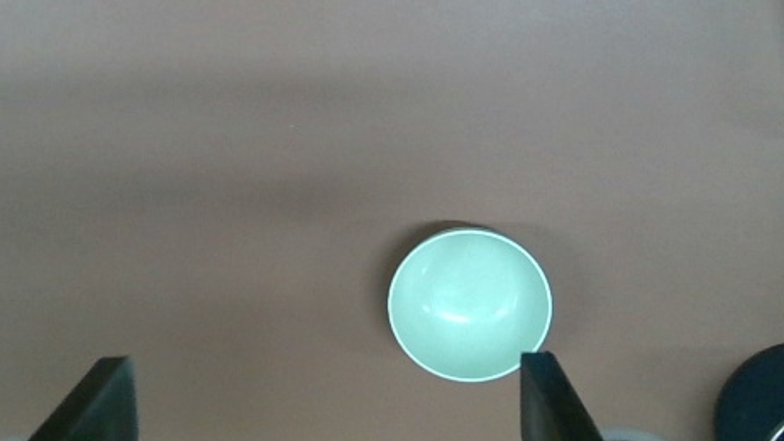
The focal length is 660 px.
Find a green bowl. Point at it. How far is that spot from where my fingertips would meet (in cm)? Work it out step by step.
Where the fingertips would meet: pixel (330, 362), depth ~ 16.4 cm
Green bowl: pixel (468, 297), depth ~ 58.9 cm
Forward = object depth - fingertip depth = 58.9 - 16.4 = 42.5 cm
Right of the fingertips ~ 9.6 cm
Down from the fingertips ~ 9.7 cm
Total distance = sqrt(forward**2 + right**2 + down**2) = sqrt(42.5**2 + 9.6**2 + 9.7**2) = 44.6 cm
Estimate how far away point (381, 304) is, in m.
0.604
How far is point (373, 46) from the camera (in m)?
0.559
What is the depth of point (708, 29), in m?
0.531
